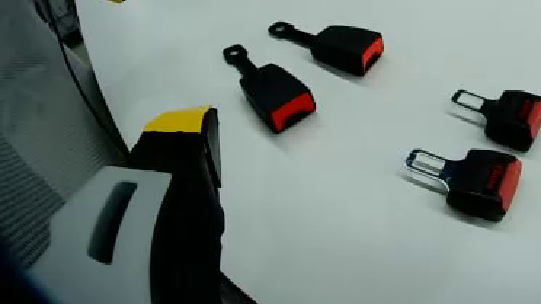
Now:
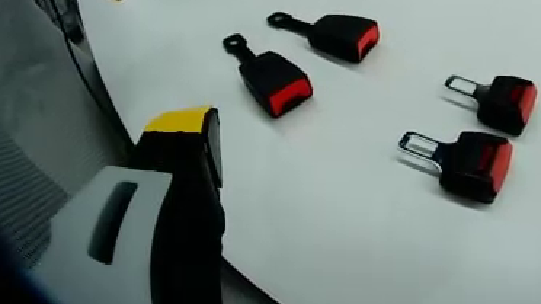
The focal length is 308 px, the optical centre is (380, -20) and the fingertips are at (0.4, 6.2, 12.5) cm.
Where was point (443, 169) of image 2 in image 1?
[451, 188]
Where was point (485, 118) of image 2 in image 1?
[493, 134]
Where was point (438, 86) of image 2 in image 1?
[444, 101]
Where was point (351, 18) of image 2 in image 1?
[355, 29]
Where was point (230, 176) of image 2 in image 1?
[230, 182]
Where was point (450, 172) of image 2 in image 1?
[458, 191]
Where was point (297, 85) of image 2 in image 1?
[300, 100]
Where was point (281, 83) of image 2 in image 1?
[283, 98]
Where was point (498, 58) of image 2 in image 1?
[504, 71]
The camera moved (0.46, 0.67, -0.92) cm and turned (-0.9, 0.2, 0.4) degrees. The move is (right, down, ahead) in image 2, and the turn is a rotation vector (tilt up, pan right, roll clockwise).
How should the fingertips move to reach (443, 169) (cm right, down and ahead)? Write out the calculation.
Match in image 1: (451, 188)
Lens distortion: too large to triangulate
Depth ≈ 19.6 cm
Right of the camera ≈ 4.7 cm
Down from the camera ≈ 14.2 cm
From the fingertips = (right, down, depth) - fingertips = (4.7, 14.2, 19.6) - (0.4, 6.2, 12.5) = (4.3, 8.0, 7.1) cm
If I closed now, would that point be between the fingertips? no
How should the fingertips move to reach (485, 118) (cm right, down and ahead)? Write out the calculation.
Match in image 1: (493, 134)
Lens distortion: too large to triangulate
Depth ≈ 24.8 cm
Right of the camera ≈ 9.4 cm
Down from the camera ≈ 12.5 cm
From the fingertips = (right, down, depth) - fingertips = (9.4, 12.5, 24.8) - (0.4, 6.2, 12.5) = (9.0, 6.3, 12.3) cm
If I closed now, would that point be between the fingertips? no
